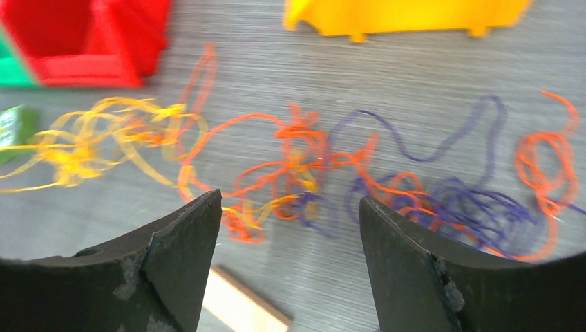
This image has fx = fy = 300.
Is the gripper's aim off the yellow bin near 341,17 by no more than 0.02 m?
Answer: no
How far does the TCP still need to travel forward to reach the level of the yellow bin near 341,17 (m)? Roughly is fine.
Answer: 0.15
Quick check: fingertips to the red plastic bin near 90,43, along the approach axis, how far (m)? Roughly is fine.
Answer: 0.23
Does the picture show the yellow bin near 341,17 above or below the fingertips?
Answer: above
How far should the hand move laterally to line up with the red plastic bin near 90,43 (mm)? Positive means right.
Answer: -226
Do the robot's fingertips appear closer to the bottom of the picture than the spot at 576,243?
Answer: no
